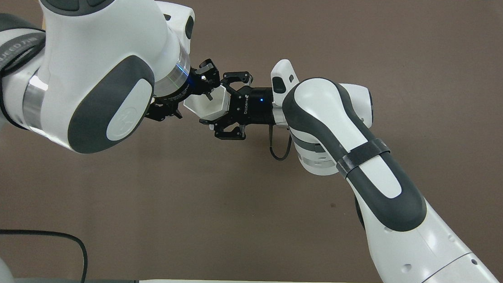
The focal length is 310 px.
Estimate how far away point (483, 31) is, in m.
0.88
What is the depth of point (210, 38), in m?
0.88
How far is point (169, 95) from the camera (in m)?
0.44
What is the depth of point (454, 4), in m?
0.88
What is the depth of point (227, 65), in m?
0.87
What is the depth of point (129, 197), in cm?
83.1
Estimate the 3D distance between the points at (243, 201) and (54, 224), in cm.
50.1
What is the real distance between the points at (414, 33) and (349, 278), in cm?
70.1
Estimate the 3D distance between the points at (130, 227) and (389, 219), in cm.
71.1
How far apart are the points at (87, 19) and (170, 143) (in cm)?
62.3
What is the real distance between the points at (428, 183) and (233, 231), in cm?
54.4
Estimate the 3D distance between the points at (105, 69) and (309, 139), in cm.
27.8
